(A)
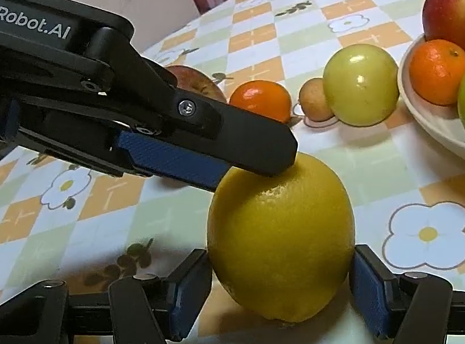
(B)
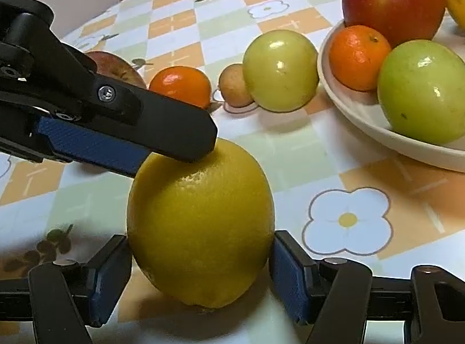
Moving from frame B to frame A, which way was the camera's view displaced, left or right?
left
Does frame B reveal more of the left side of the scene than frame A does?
no
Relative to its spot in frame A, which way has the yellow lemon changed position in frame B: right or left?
left
